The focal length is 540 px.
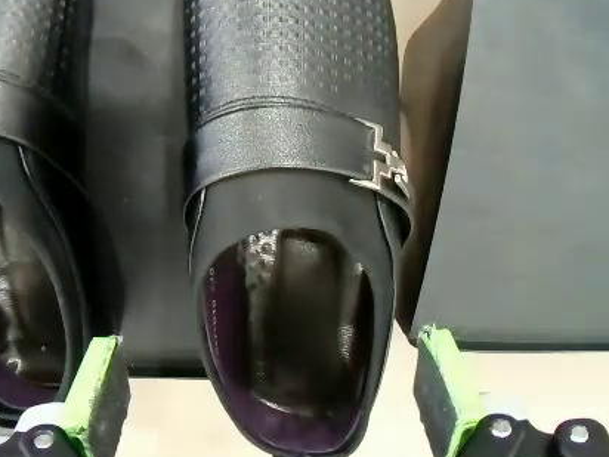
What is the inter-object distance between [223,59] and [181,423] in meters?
0.267

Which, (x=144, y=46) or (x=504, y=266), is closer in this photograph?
(x=144, y=46)

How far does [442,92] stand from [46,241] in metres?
0.207

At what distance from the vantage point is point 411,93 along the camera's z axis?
32.3cm

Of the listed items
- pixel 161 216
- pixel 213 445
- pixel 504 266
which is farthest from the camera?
pixel 213 445

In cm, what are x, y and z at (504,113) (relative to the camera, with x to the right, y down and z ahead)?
(10.1, -5.6, 25.0)

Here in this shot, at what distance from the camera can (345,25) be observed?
17.7 cm

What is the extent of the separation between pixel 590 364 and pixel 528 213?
0.183 meters

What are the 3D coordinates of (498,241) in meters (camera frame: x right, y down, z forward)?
(0.104, 0.008, 0.273)

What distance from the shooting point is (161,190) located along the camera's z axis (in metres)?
0.249

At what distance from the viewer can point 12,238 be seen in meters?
0.216

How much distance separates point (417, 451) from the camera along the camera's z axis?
0.361 meters

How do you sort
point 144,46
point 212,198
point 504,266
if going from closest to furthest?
point 212,198 → point 144,46 → point 504,266

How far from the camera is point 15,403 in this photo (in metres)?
0.191

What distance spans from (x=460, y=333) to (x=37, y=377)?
0.221 meters

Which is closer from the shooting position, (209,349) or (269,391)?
(209,349)

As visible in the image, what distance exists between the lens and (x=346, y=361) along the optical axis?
216 mm

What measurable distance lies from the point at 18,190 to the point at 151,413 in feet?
0.779

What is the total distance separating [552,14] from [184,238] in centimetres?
21.9

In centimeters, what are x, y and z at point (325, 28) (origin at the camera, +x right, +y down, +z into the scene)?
(0.8, -6.8, 17.4)

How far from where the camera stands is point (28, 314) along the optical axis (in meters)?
0.223

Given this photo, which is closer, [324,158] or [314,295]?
[324,158]

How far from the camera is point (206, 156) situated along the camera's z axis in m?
0.163
